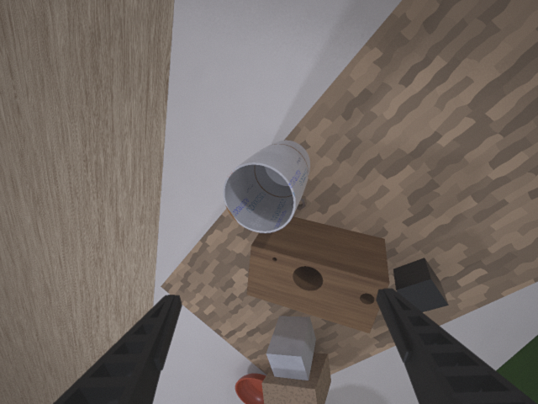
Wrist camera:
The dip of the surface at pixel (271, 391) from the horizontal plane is 24 degrees.
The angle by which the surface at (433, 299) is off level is 0 degrees.
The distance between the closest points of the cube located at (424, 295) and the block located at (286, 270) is 2cm.
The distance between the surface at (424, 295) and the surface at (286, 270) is 15cm.
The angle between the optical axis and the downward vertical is 31 degrees.
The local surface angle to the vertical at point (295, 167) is 1 degree.
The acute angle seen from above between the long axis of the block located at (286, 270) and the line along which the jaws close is 7 degrees.
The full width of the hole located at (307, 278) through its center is 3cm.
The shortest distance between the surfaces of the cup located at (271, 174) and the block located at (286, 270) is 4cm.
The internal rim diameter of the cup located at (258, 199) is 6cm.
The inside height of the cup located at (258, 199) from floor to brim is 10cm.
